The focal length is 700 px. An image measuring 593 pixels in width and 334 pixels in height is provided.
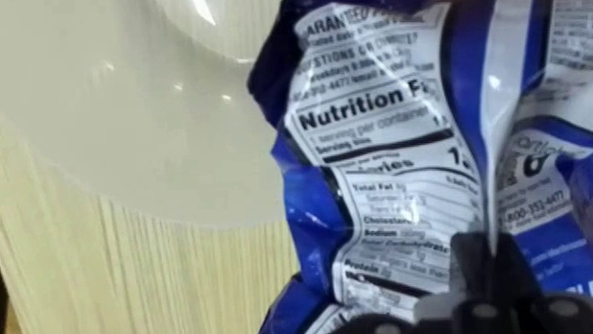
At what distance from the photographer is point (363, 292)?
178 mm

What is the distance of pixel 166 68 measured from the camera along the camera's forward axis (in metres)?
0.39

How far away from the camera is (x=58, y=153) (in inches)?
14.21

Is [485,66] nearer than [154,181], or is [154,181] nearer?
[485,66]

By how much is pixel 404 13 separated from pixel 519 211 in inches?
2.15

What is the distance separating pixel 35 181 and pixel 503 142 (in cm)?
39.7

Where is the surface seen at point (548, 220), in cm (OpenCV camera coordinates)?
(6.1, 1.3, 16.6)

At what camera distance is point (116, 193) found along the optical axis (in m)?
0.36

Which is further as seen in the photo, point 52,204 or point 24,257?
point 24,257

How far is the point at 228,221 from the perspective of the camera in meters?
0.34

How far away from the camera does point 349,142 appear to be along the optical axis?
6.69 inches

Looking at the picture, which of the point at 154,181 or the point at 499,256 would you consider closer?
the point at 499,256

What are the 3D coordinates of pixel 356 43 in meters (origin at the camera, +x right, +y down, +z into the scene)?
(0.014, -0.028, 0.159)

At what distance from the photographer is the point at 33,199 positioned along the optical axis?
492mm

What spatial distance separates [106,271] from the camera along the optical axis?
51.2 cm

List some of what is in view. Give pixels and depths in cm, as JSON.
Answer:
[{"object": "blue bag", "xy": [375, 155], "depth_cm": 16.8}, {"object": "bowl", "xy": [25, 88], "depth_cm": 35.4}]

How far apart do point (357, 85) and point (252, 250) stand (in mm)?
311
